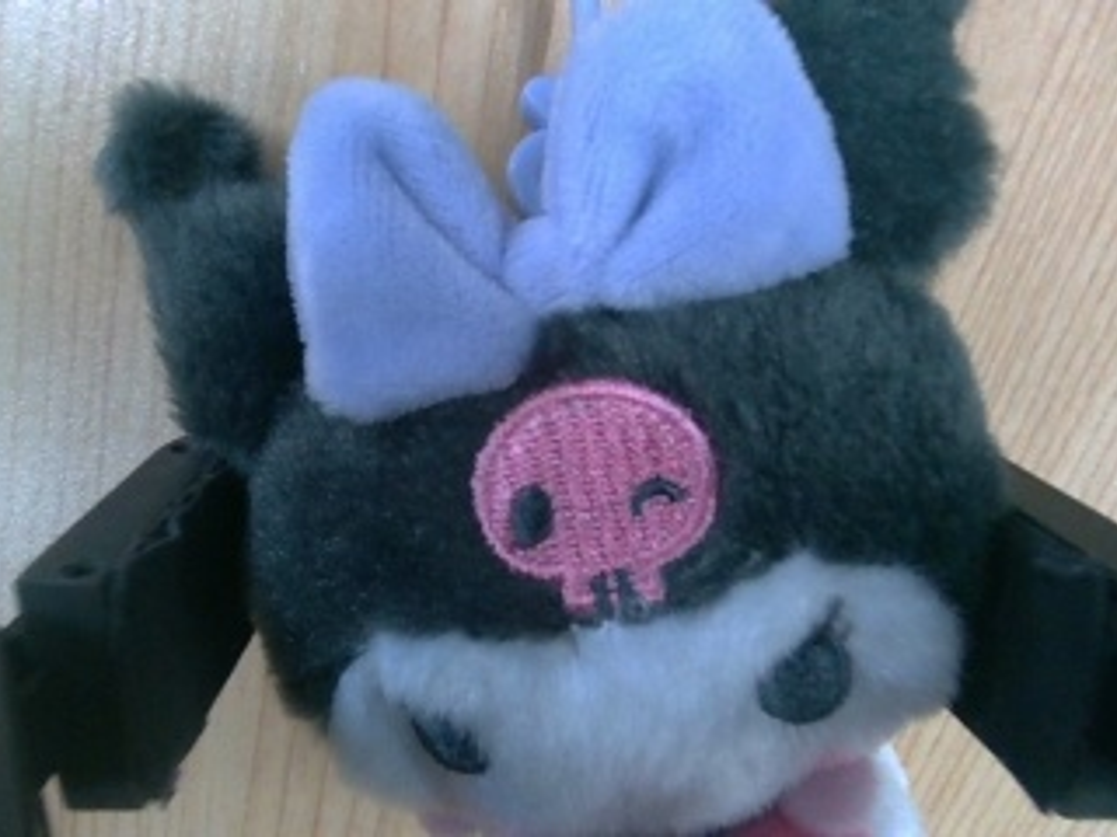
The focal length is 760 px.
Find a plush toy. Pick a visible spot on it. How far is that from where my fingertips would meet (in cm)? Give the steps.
Where the fingertips would meet: pixel (554, 462), depth: about 11.2 cm
Plush toy: pixel (591, 416), depth: about 6.2 cm
Ahead = object depth - fingertip depth = 6.2 - 11.2 = -5.0 cm
Right of the fingertips: about -0.1 cm
Down from the fingertips: about -0.7 cm
Distance = sqrt(ahead^2 + right^2 + down^2) = sqrt((-5.0)^2 + (-0.1)^2 + (-0.7)^2) = 5.0 cm
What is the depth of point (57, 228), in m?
0.097
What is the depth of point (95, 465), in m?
0.106
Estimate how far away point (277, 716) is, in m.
0.118
